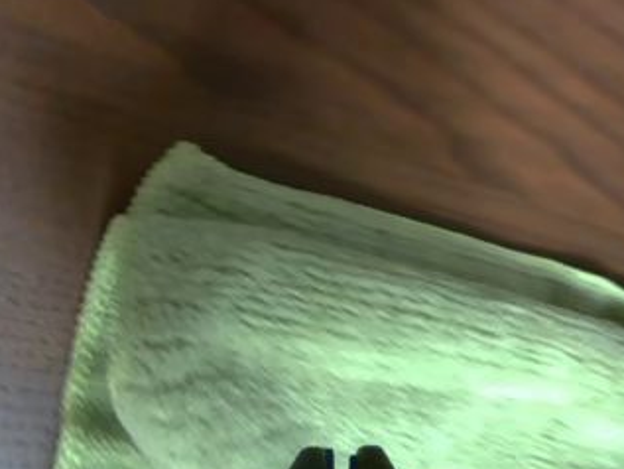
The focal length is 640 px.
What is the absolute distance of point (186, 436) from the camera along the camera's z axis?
6.16 inches

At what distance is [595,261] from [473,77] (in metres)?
0.084

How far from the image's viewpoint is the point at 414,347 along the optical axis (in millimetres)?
172

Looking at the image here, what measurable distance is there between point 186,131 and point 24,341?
0.061m

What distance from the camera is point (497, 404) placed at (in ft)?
0.624

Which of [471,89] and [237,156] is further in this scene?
[471,89]

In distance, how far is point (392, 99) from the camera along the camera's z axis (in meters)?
0.178

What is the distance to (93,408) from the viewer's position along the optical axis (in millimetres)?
153

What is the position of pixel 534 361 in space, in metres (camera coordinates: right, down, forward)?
(0.067, 0.038, 0.188)

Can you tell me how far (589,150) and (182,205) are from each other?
14.0 centimetres

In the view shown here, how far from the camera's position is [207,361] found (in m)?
0.154

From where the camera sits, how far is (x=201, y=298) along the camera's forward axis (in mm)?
152

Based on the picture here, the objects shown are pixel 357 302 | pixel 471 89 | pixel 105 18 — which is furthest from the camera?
pixel 471 89

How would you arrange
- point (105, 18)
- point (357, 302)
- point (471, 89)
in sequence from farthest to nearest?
point (471, 89), point (357, 302), point (105, 18)

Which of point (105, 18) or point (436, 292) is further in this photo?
point (436, 292)

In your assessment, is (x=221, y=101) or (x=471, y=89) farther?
(x=471, y=89)

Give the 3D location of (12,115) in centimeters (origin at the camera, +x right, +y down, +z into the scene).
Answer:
(-6.4, -2.5, 13.8)

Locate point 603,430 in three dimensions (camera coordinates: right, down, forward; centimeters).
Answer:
(9.9, 6.6, 21.1)

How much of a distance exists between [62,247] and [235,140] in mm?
48

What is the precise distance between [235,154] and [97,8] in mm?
45

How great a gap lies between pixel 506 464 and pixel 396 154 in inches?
4.14

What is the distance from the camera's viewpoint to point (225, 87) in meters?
0.157

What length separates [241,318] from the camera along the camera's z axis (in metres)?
0.155
